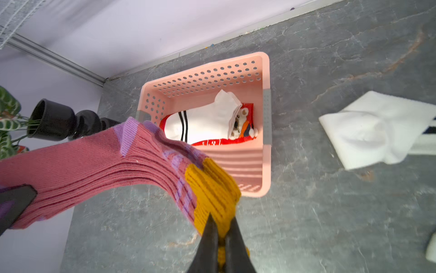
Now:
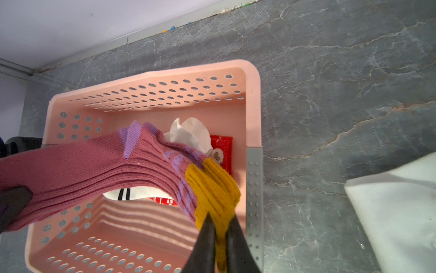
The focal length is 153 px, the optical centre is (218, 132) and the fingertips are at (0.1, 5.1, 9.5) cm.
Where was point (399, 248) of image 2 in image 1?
[347, 142]
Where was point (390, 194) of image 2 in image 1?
[342, 117]
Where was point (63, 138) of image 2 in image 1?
[147, 108]
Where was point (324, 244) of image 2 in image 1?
[311, 158]
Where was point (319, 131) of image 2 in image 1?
[306, 95]
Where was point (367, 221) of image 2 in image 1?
[331, 134]
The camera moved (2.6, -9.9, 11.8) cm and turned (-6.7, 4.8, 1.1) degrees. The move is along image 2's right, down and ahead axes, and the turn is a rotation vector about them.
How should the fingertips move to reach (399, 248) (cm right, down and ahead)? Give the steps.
Match in image 1: (347, 142)
Lens distortion: small
With the camera's turn undone = (347, 142) rotated by (6.7, -4.8, -1.1) degrees = (326, 122)
Parallax in y = 122 - 248 = -126 px
Pixels from centre = 122 - 132 = -10 px
Depth = (focal length · move down - pixels from centre · move ahead) / parallax = (153 · (-9.9) - (-10) · 11.8) / (-126) = (-1514.7 - (-118)) / (-126) = -1396.7 / (-126) = 11.1 cm
Right of the camera ≈ 13.1 cm
Down from the camera ≈ 7.9 cm
Offset = (right, down, depth) - fingertips = (13.1, 7.9, 11.1) - (0.1, 5.1, 9.5) = (13.0, 2.8, 1.6) cm
Is that point where the fingertips would close? no
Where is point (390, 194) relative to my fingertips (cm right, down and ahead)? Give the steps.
Match in image 1: (342, 117)
Lens distortion: small
With the camera's turn undone = (342, 117) rotated by (6.7, -4.8, -1.1) degrees = (324, 98)
Parallax in y = 98 - 194 = -96 px
Pixels from centre = 98 - 132 = -34 px
Depth = (focal length · move down - pixels from centre · move ahead) / parallax = (153 · (-9.9) - (-34) · 11.8) / (-96) = (-1514.7 - (-401.2)) / (-96) = -1113.5 / (-96) = 11.6 cm
Right of the camera ≈ 13.0 cm
Down from the camera ≈ 4.4 cm
Offset = (right, down, depth) - fingertips = (13.0, 4.4, 11.6) - (0.1, 5.1, 9.5) = (12.9, -0.7, 2.1) cm
Is that point where the fingertips would close? no
